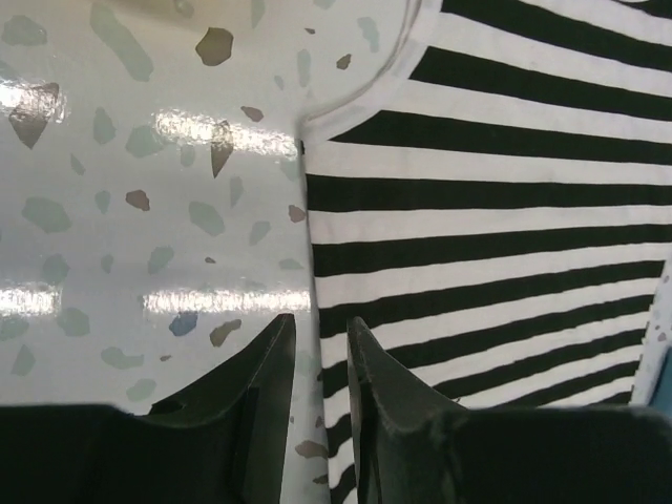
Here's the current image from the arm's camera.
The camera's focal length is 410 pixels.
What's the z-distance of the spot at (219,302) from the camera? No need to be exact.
0.22 m

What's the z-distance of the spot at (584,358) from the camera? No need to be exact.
0.40 m

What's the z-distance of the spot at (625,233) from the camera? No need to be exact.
0.38 m

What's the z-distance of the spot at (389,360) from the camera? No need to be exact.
0.10 m

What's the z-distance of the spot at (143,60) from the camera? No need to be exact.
0.18 m

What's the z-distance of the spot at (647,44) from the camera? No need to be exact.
0.33 m

